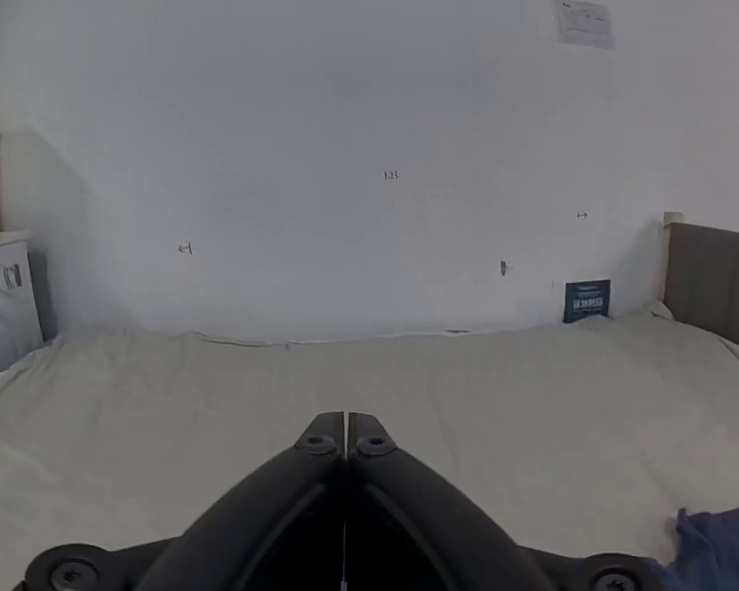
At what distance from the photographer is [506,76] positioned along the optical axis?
102.6cm

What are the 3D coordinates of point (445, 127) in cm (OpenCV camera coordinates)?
(22.6, -48.3, 106.8)

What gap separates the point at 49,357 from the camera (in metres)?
0.85

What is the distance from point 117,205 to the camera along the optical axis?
1.12m

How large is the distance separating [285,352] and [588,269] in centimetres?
97.7

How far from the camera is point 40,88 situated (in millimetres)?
992

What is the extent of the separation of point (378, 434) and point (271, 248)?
3.641ft

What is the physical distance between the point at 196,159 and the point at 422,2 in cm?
85.0

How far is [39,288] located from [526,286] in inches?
69.56

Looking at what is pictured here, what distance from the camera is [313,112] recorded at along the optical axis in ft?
3.46

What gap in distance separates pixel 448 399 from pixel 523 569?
0.76 m

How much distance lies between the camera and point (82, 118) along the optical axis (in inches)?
40.69

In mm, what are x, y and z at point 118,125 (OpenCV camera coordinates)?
(-829, -538, 1045)

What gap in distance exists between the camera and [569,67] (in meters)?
1.01

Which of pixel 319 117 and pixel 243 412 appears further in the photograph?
pixel 319 117

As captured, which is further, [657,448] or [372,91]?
[372,91]

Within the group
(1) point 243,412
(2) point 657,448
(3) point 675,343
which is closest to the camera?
(2) point 657,448

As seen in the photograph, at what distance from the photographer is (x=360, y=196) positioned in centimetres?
111.9

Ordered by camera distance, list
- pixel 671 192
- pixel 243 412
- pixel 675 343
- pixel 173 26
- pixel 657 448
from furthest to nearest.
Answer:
pixel 671 192, pixel 173 26, pixel 675 343, pixel 243 412, pixel 657 448

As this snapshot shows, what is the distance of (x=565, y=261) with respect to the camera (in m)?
1.18

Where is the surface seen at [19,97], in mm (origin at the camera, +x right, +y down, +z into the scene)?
(-1361, -716, 995)

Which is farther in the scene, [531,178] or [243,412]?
[531,178]

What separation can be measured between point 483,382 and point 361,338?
486 millimetres
